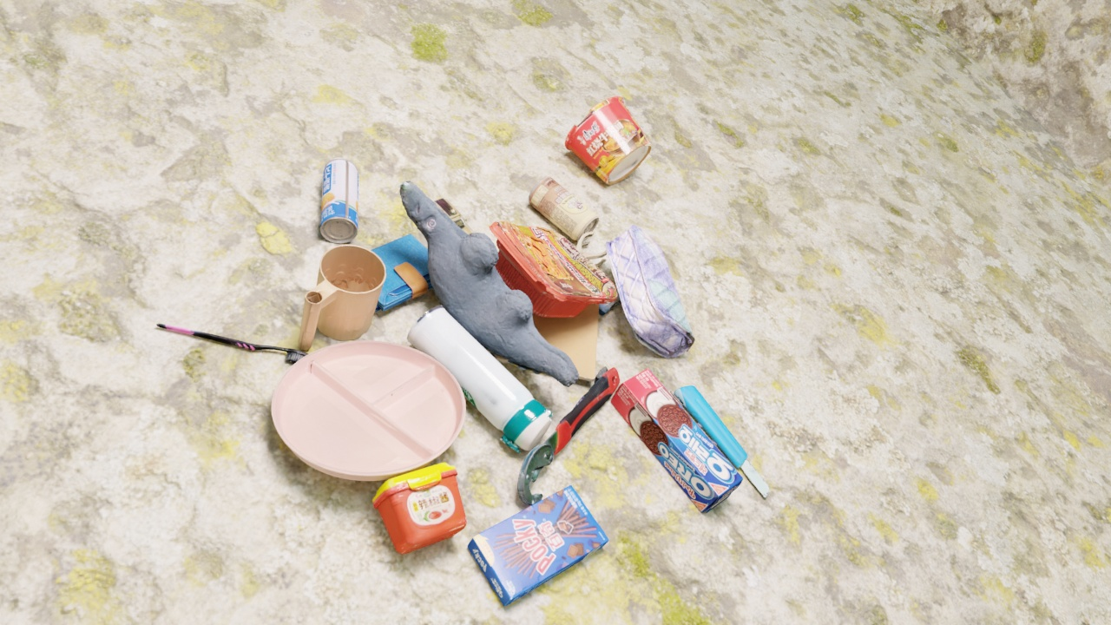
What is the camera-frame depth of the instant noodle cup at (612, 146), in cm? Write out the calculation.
Edges: (586, 116), (637, 167)
Actual span parallel to the image plane ≈ 13.3 cm
Span in pixels = √((637 - 586)² + (167 - 116)²) = 72 px
Focal length ≈ 800 px
Depth = focal length × actual span / span in pixels = 800 × 13.3 / 72 = 147.8 cm
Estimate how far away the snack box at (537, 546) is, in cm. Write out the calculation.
Edges: (484, 575), (589, 510)
Actual span parallel to the image plane ≈ 14.9 cm
Span in pixels = √((589 - 484)² + (575 - 510)²) = 123 px
Depth = focal length × actual span / span in pixels = 800 × 14.9 / 123 = 96.9 cm
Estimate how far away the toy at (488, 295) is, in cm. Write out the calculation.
Edges: (409, 181), (535, 372)
Actual span parallel to the image plane ≈ 31.6 cm
Span in pixels = √((535 - 409)² + (372 - 181)²) = 229 px
Depth = focal length × actual span / span in pixels = 800 × 31.6 / 229 = 110.4 cm
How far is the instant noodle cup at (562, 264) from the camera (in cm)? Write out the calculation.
Edges: (495, 221), (583, 310)
Actual span parallel to the image plane ≈ 18.4 cm
Span in pixels = √((583 - 495)² + (310 - 221)²) = 125 px
Depth = focal length × actual span / span in pixels = 800 × 18.4 / 125 = 117.8 cm
